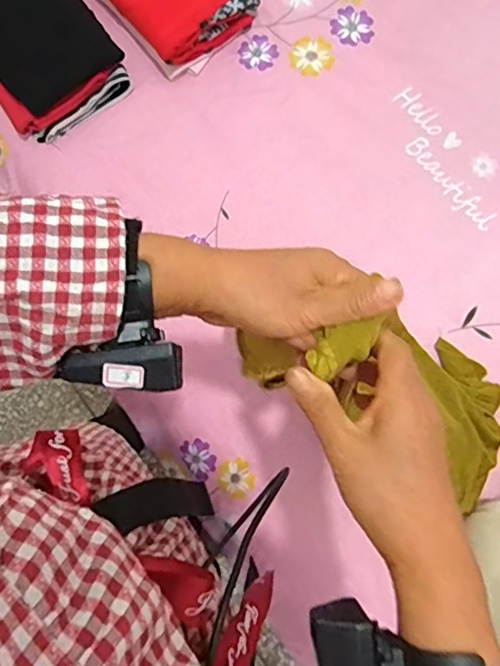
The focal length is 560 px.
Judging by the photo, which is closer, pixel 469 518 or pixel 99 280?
pixel 99 280

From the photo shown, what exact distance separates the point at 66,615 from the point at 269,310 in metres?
0.175

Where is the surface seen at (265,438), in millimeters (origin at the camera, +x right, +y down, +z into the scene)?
(20, 139, 783)

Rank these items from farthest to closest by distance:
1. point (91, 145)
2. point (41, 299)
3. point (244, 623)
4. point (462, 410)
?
point (91, 145) > point (462, 410) > point (244, 623) > point (41, 299)

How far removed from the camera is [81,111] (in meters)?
0.788

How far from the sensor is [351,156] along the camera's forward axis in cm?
81.3

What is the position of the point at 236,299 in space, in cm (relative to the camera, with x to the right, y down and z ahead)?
(-0.8, -2.1, 32.6)

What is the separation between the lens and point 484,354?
30.44 inches

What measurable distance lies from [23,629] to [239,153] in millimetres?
708

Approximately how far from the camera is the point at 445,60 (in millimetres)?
819

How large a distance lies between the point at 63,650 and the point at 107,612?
0.026 meters

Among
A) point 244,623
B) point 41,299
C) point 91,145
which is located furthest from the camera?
point 91,145

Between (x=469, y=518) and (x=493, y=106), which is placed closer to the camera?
(x=469, y=518)

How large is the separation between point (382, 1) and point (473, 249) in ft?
1.371

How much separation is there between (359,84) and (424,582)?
724mm

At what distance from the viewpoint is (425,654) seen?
29.9 centimetres

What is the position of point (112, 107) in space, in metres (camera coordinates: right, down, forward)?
(-0.207, -0.339, 0.802)

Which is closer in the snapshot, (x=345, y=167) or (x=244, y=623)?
(x=244, y=623)

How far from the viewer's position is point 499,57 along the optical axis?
2.679 ft

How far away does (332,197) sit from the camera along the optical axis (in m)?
0.808

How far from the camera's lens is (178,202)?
81.5 centimetres

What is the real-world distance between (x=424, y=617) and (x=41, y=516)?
0.193m

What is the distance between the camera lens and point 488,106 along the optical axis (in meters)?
0.813
